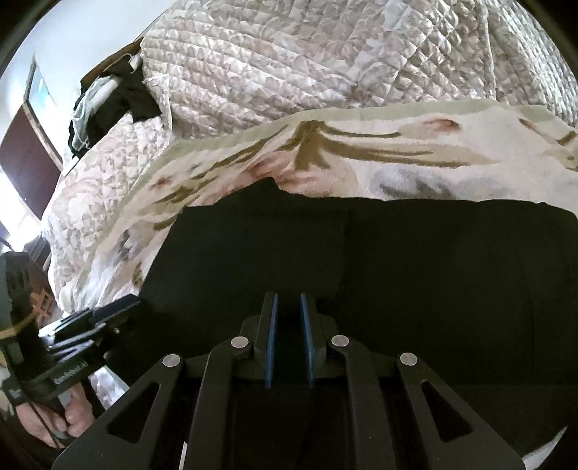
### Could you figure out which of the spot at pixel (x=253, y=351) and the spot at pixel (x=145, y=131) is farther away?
the spot at pixel (x=145, y=131)

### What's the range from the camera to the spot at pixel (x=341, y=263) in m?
approx. 0.136 m

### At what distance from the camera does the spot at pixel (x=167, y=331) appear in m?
approx. 0.148 m

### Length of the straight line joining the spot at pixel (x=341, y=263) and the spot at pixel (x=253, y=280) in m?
approx. 0.061 m

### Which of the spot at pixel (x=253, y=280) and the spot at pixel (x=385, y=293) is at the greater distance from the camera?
the spot at pixel (x=253, y=280)

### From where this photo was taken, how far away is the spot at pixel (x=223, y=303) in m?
approx. 0.150 m

